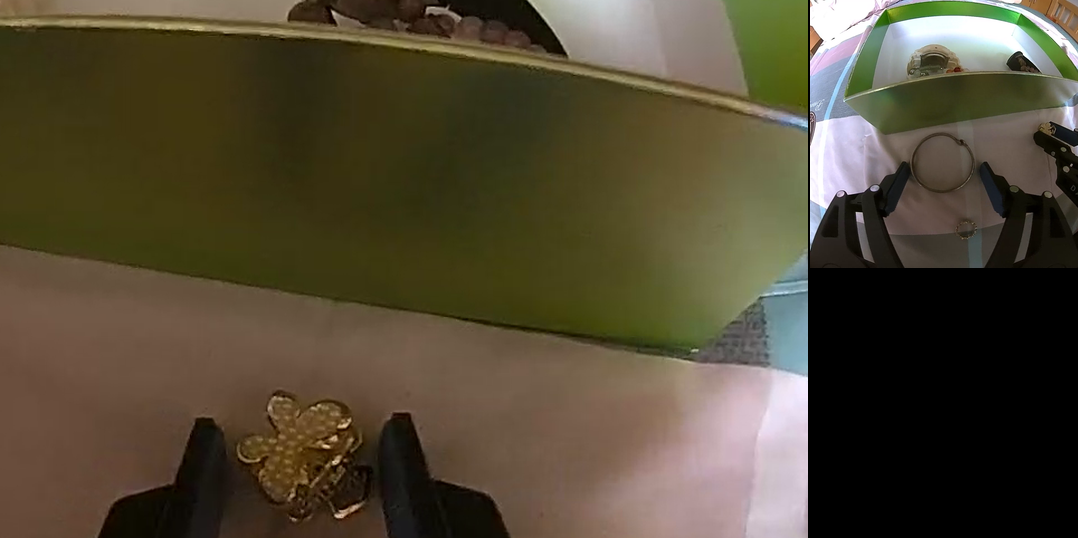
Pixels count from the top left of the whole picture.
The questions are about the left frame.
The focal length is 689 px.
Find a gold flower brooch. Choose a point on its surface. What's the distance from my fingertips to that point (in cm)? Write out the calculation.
Where the fingertips would meet: at (309, 453), depth ≈ 12.9 cm
Gold flower brooch: at (308, 454), depth ≈ 11.6 cm
Ahead = object depth − fingertip depth = 11.6 − 12.9 = -1.3 cm
Right of the fingertips ≈ 0.0 cm
Down from the fingertips ≈ -0.3 cm
Total distance = √(ahead² + right² + down²) = √((-1.3)² + 0.0² + (-0.3)²) = 1.3 cm
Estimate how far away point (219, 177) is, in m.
0.11
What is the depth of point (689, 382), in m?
0.12
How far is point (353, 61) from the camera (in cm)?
7.8
